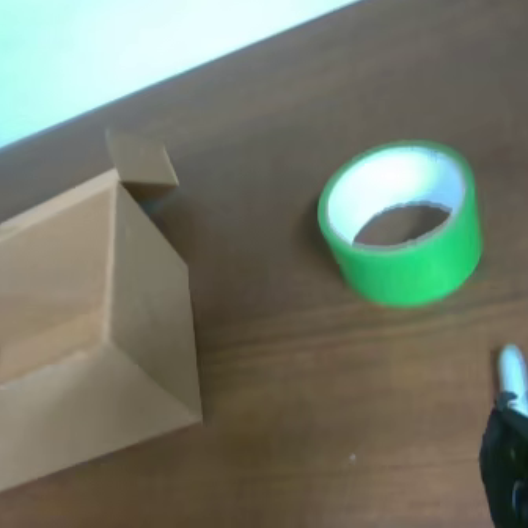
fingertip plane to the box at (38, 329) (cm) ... 29.1
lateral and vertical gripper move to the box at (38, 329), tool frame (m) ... left: 0.169 / down: 0.176
